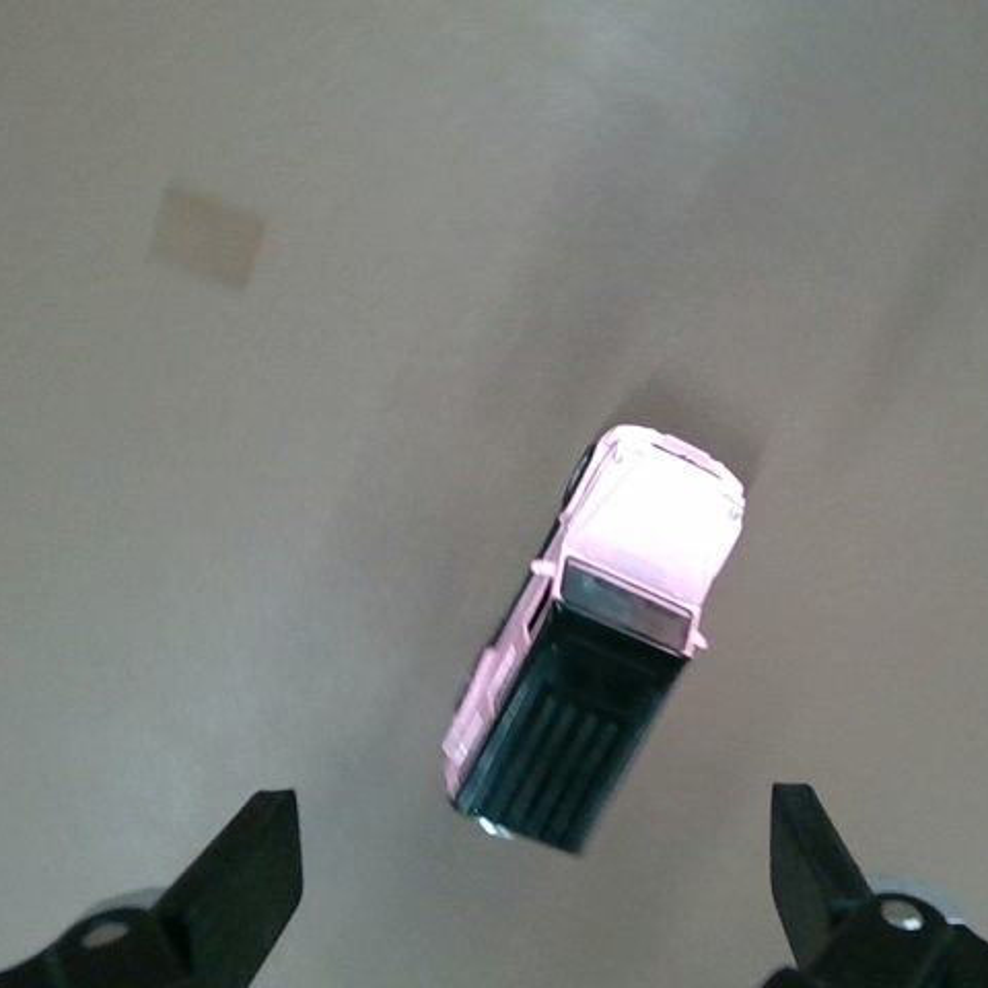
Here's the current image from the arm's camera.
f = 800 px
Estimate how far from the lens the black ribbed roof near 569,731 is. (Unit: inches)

Roughly 9.0 in.

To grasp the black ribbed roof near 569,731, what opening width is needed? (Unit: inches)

That'd be about 1.6 in.

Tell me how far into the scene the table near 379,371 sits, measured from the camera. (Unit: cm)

24.7 cm.

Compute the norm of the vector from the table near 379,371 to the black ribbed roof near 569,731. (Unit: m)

Close to 0.123 m.

